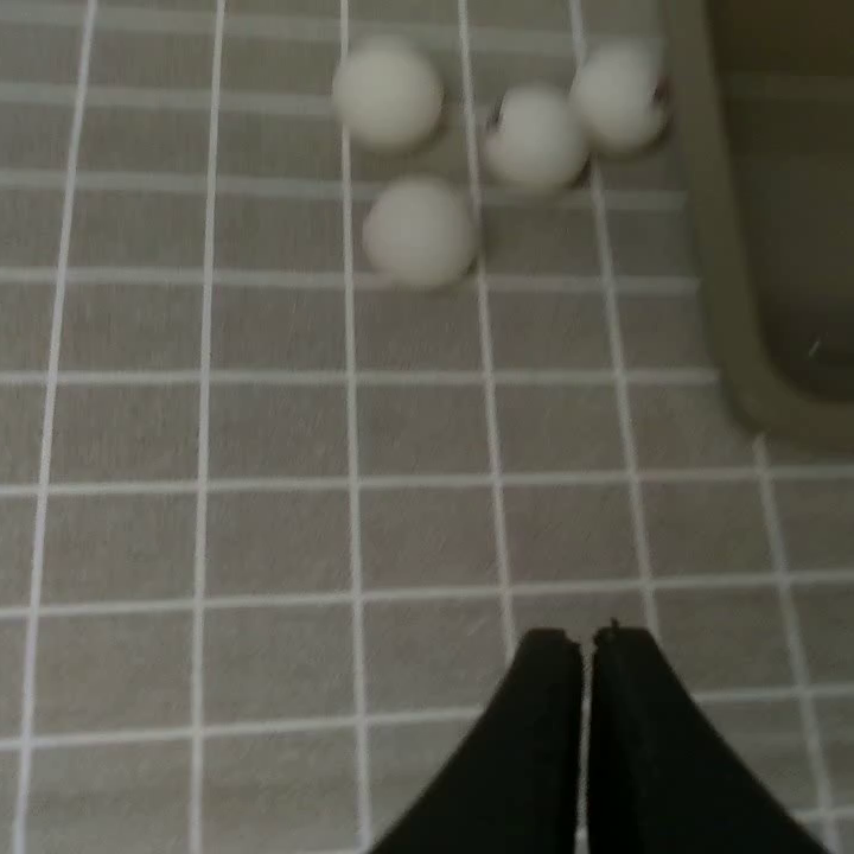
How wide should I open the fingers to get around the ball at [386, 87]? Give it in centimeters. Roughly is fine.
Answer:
roughly 4 centimeters
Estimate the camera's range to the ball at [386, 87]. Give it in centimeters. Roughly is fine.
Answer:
roughly 41 centimeters
